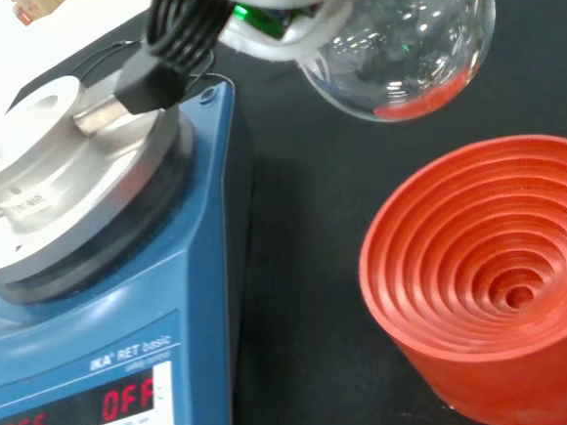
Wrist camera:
[request] Estimate how far from the lens the spot at pixel (30, 390) is.
A: 0.56 m
B: 0.12 m
C: 0.26 m
D: 1.22 m
[reply] C: 0.26 m
[request] Work out how far the spot at pixel (88, 228) is from the camera's viewpoint.
A: 0.28 m
B: 0.40 m
[reply] A: 0.28 m
[request] camera to the spot at pixel (276, 173) distance pls
A: 0.39 m
B: 0.23 m
[reply] A: 0.39 m
[request] Camera-to-spot at pixel (38, 366) range?
A: 0.27 m
B: 0.19 m
C: 0.13 m
D: 0.39 m
[reply] A: 0.27 m
